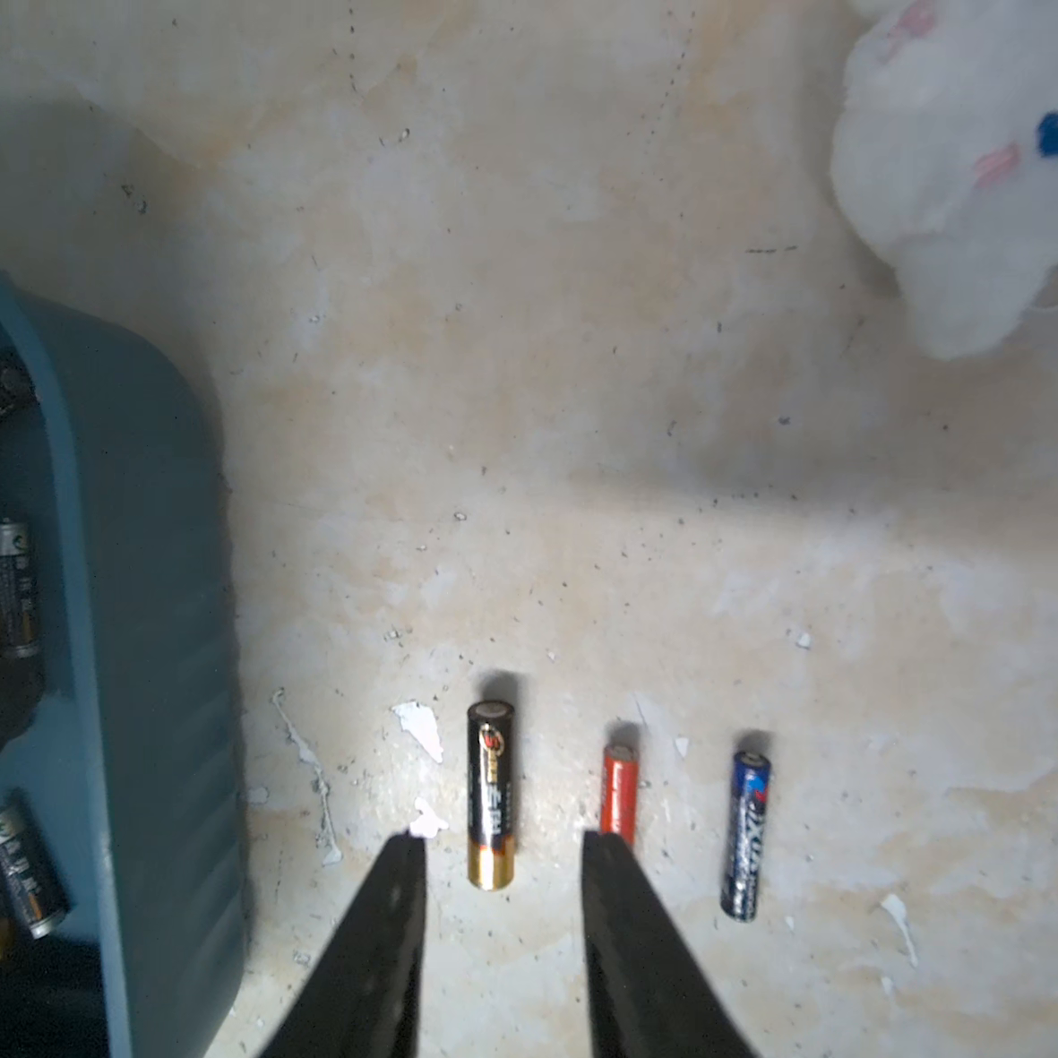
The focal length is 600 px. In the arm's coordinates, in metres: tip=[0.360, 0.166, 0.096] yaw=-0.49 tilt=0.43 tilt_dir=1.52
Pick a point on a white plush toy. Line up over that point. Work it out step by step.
White plush toy: pixel (1050, 159)
Going straight down, the gripper lands at: (546, 691)
Error right in the picture: about 0.095 m
Error up in the picture: about 0.114 m
Picture right, in the arm's axes = (cos(yaw), sin(yaw)) = (cos(-0.49), sin(-0.49)) = (0.882, -0.471)
Picture up, in the arm's axes = (-sin(yaw), cos(yaw)) = (0.471, 0.882)
Move = error right * picture right + error up * picture up = 0.095 * (0.882, -0.471) + 0.114 * (0.471, 0.882) = (0.137, 0.056) m
Target = tip + move = (0.360, 0.166) + (0.137, 0.056) = (0.497, 0.222) m
Length of the move = sqrt(0.137^2 + 0.056^2) = 0.148 m
Lined up before moving (within 0.02 m)? 0.148 >= 0.02, so no
